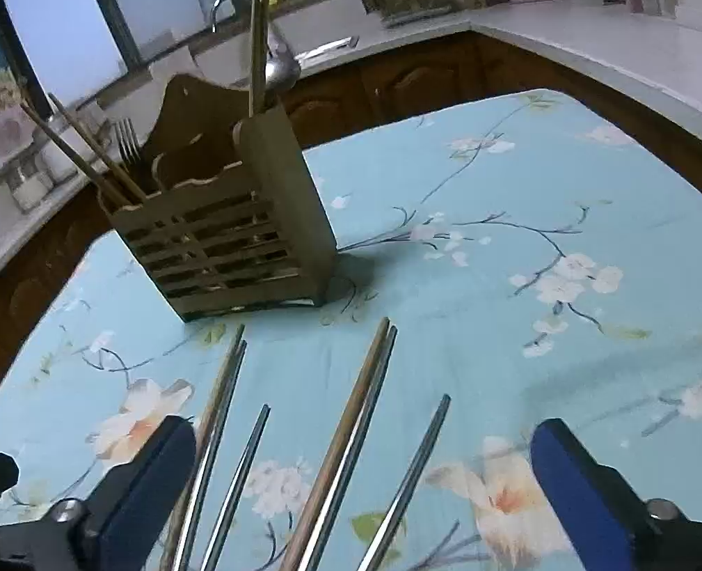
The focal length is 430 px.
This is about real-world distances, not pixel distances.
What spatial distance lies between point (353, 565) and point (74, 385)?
1.086 ft

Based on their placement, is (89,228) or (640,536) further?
(89,228)

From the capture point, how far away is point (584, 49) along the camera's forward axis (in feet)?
1.535

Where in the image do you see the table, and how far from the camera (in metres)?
[595,210], 0.280 metres

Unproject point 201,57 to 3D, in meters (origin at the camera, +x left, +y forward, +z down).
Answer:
(0.662, 1.620, -1.008)

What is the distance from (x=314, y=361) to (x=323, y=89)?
1.136 meters

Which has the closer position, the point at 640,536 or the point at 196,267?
the point at 640,536

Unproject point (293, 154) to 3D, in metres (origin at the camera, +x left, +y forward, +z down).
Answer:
(0.041, 0.294, -0.093)

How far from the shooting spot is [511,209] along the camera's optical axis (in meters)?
0.317

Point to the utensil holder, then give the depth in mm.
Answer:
(241, 232), 283 mm

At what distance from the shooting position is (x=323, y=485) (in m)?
0.191

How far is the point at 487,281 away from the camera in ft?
0.868

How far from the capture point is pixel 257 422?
241 mm

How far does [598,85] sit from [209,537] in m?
0.602

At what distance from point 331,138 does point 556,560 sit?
51.56 inches

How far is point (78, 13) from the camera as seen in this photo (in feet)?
5.143

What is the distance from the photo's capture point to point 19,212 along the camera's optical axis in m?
1.527

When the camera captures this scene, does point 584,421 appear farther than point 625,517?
Yes

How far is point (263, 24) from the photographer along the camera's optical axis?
237 millimetres

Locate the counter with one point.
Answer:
(617,24)
